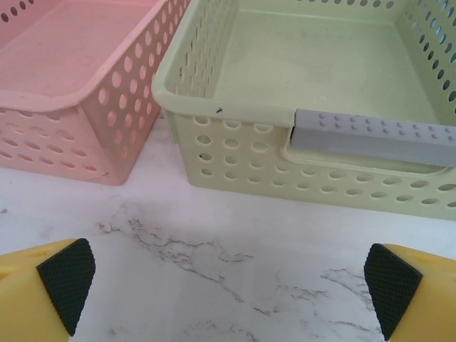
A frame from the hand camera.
Input: As seen in the frame, on which horizontal side of the fingertips is the pink basket @ (80, 60)?
Output: left
Input: What horizontal direction, left or right, takes the green basket @ (246, 62) to the pink basket @ (80, 60) in this picture?
Output: left
Input: Based on this camera view, which vertical direction (down or up) increases the gripper's clearance from the green basket @ (246, 62)?
Output: down
Input: Does a 0.55 m forward stroke of the gripper carry the fingertips past the pink basket @ (80, 60)?
Output: yep
